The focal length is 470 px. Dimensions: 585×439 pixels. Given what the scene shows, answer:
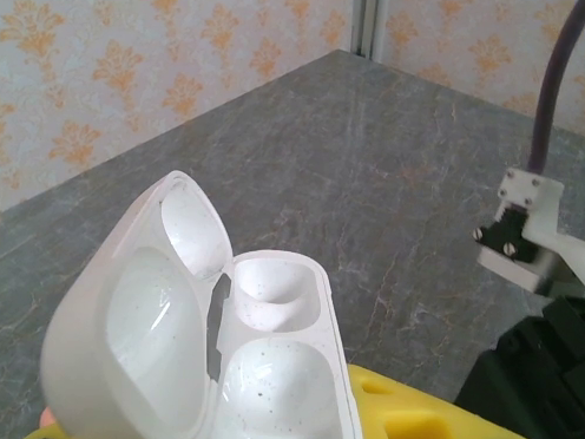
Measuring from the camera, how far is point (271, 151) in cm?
53.5

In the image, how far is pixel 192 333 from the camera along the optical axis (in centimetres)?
7.1

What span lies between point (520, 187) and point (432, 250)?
0.688ft

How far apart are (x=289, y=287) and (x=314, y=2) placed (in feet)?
2.121

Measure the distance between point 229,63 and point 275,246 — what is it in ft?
0.947

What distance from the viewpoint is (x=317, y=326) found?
0.080 meters

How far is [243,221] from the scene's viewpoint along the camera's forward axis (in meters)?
0.450

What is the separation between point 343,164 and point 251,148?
0.109 m

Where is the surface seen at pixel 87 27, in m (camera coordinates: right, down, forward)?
(-0.200, -0.187, 0.440)

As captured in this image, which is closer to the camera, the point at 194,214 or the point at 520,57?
the point at 194,214

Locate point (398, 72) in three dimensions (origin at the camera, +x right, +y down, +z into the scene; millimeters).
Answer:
(153, -213, 681)

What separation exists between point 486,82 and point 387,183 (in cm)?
29.6

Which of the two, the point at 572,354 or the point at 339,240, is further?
the point at 339,240

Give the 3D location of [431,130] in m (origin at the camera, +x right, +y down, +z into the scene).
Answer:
(0.166, -0.107, 0.568)

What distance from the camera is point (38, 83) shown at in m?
0.428

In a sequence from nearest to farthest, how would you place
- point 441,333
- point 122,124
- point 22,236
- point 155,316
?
1. point 155,316
2. point 441,333
3. point 22,236
4. point 122,124

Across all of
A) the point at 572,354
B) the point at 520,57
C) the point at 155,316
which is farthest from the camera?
the point at 520,57

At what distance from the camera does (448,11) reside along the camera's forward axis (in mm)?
659

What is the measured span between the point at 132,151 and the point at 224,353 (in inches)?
19.95

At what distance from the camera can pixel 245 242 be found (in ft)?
1.410

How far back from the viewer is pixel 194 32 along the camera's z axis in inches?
21.00

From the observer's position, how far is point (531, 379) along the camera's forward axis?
18.1 cm

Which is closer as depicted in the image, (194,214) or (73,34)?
(194,214)
